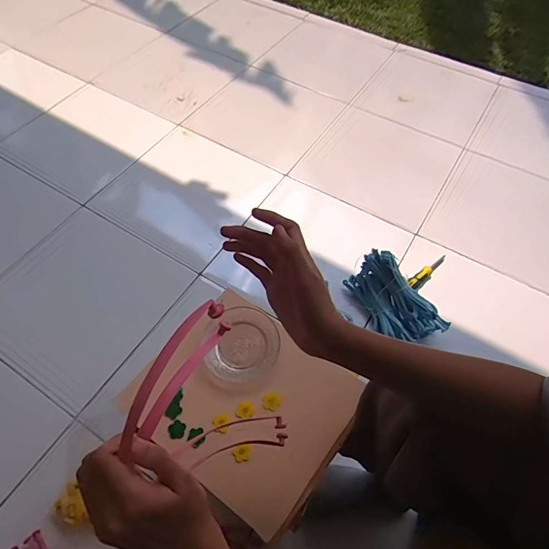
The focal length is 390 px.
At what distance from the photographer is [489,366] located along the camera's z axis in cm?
34.1

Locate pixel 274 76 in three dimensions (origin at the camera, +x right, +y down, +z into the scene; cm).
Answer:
(0.1, -64.2, 126.1)

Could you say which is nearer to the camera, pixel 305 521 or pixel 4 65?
pixel 305 521

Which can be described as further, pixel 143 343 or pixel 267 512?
pixel 143 343

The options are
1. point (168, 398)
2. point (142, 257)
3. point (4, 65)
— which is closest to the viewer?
point (168, 398)

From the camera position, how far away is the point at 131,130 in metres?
1.19

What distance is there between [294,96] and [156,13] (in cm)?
74.2

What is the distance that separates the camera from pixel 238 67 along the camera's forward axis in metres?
1.29

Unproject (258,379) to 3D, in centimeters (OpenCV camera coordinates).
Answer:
(-2.3, 14.9, 55.2)

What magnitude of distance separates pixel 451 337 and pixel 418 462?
1.432 ft

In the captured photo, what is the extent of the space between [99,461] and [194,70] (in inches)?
52.75

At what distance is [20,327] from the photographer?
829mm

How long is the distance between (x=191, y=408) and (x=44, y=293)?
513 mm

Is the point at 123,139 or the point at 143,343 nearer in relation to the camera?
the point at 143,343

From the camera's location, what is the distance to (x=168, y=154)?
1.18 m

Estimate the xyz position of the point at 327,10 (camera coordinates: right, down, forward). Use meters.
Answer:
(0.258, -1.280, 1.884)

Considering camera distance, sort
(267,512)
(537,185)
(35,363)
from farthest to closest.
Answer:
1. (537,185)
2. (35,363)
3. (267,512)

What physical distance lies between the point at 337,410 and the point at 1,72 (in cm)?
149.1

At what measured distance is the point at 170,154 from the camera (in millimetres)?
1183

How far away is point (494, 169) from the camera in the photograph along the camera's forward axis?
108.2 centimetres

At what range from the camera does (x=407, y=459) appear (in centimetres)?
43.1

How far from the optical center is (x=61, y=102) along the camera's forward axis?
4.079ft

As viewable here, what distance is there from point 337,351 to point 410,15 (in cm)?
196.7
